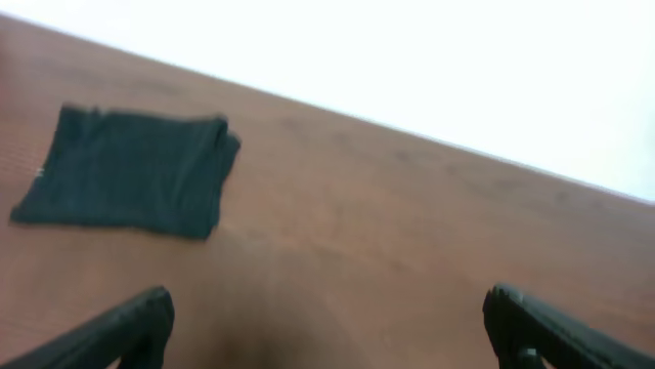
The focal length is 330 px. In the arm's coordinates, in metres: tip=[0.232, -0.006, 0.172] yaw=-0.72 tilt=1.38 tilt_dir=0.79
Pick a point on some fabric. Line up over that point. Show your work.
Fabric: pixel (137, 167)
Spot straight below the gripper: below the image
Error right in the image ≈ -0.154 m
Error up in the image ≈ 0.219 m
Image right, in the arm's axes = (cos(yaw), sin(yaw)) = (cos(-0.72), sin(-0.72)) = (0.752, -0.659)
Image up, in the arm's axes = (-sin(yaw), cos(yaw)) = (0.659, 0.752)
Move = error right · image right + error up · image up = -0.154 · (0.752, -0.659) + 0.219 · (0.659, 0.752) = (0.029, 0.266) m
Goal = tip + move = (0.232, -0.006) + (0.029, 0.266) = (0.261, 0.260) m
Distance to move = √(0.029² + 0.266²) = 0.268 m
Lined up before moving (within 0.02 m)? 0.268 ≥ 0.02, so no
